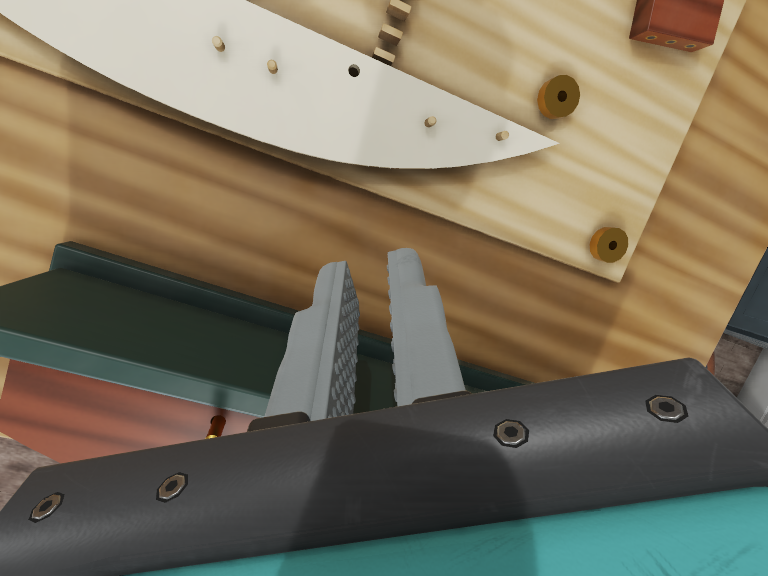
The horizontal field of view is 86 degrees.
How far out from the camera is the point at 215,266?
26.2 centimetres

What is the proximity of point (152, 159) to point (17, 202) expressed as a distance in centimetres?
7.8

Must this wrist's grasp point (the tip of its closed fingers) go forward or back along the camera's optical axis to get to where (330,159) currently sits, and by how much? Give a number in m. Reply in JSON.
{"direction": "forward", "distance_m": 0.087}

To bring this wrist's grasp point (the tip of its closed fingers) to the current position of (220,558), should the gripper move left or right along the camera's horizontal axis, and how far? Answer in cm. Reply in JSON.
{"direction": "left", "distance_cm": 1.7}

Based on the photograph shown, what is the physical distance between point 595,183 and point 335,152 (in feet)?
0.599

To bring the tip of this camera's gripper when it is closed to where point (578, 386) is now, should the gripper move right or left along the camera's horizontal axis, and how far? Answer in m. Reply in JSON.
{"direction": "right", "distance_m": 0.033}

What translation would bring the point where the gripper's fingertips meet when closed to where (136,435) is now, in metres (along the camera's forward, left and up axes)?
(0.030, 0.105, -0.068)

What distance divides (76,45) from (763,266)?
1.433m

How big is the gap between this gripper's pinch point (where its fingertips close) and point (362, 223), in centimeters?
12.7

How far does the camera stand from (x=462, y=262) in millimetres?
292

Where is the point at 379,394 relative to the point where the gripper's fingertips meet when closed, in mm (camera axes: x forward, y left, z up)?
(70, -2, -61)

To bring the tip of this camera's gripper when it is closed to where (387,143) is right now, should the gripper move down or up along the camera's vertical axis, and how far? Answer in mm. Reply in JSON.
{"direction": "up", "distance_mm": 82}

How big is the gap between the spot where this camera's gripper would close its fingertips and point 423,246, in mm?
137

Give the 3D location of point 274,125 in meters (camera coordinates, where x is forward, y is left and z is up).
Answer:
(0.230, 0.061, 0.090)

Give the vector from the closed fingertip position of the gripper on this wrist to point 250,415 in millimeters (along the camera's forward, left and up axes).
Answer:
(37, 57, -62)

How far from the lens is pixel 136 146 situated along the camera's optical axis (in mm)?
239

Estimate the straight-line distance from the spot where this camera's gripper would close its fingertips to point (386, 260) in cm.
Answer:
13.0

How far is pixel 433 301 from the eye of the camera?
4.41 inches

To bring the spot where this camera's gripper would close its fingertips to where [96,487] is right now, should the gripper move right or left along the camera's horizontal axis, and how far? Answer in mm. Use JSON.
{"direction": "left", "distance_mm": 41}

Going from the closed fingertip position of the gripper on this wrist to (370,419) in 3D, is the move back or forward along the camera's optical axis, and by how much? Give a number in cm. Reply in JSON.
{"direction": "back", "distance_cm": 8.8}
